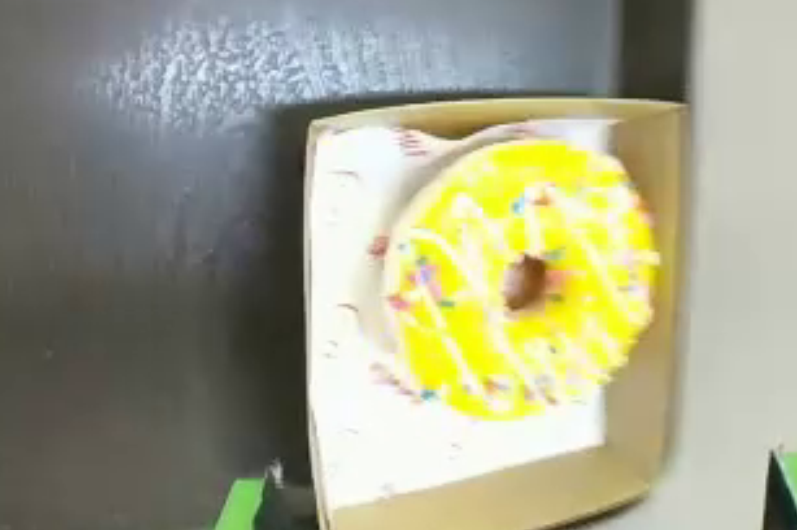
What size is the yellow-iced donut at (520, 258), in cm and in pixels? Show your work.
Real size ≈ 8.8 cm
Opposite edges: (484, 148), (557, 402)
Size in pixels = √((557 − 484)² + (402 − 148)²) = 264 px
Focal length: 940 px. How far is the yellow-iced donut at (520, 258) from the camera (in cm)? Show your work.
Depth = focal length × real size / size in pixels = 940 × 8.8 / 264 = 31.3 cm
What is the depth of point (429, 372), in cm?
28.7
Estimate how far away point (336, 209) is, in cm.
27.1
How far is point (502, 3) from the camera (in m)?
0.313
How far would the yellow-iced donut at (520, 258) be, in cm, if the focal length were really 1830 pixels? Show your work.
Depth = focal length × real size / size in pixels = 1830 × 8.8 / 264 = 61.0 cm
